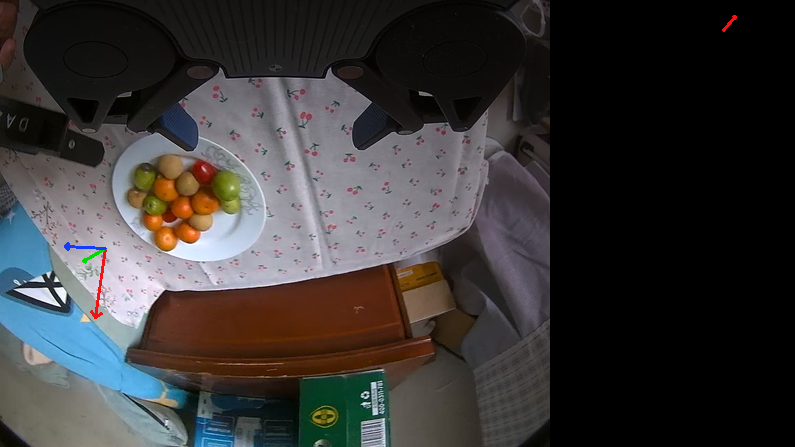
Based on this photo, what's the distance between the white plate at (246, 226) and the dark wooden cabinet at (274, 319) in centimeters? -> 16.0 centimeters
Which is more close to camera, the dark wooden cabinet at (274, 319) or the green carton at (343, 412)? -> The green carton
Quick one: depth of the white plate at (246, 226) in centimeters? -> 33.1 centimeters
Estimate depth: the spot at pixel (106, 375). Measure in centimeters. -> 29.4 centimeters
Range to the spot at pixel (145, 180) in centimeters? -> 26.5 centimeters
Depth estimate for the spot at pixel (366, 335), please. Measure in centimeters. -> 31.5 centimeters
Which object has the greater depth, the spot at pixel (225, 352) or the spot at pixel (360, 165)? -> The spot at pixel (225, 352)
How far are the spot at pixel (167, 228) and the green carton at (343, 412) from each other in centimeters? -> 33.8 centimeters
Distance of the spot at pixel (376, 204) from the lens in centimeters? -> 31.5 centimeters
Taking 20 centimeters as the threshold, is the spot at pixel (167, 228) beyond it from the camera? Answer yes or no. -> Yes
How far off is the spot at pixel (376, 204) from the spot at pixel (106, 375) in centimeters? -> 50.4 centimeters
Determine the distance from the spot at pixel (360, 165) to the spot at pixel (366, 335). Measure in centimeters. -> 23.2 centimeters
